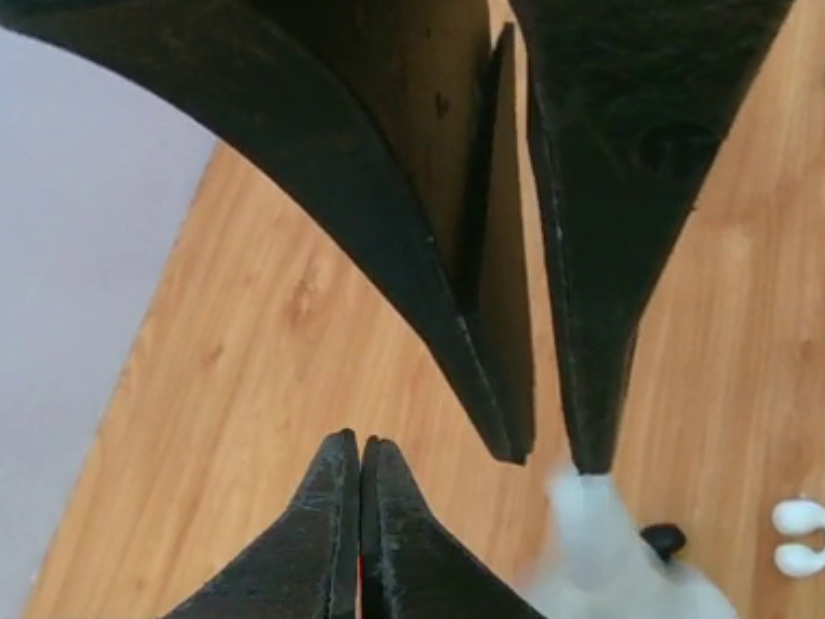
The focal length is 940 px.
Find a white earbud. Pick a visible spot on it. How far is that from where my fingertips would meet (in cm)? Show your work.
Where the fingertips would meet: at (363, 456), depth ≈ 14.9 cm
White earbud: at (797, 516), depth ≈ 34.3 cm
Forward = object depth - fingertip depth = 34.3 - 14.9 = 19.4 cm
Right of the fingertips ≈ 15.8 cm
Down from the fingertips ≈ 4.5 cm
Distance = sqrt(forward^2 + right^2 + down^2) = sqrt(19.4^2 + 15.8^2 + 4.5^2) = 25.4 cm
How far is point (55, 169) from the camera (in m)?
0.62
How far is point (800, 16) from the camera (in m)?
0.47
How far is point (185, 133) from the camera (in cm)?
71.0
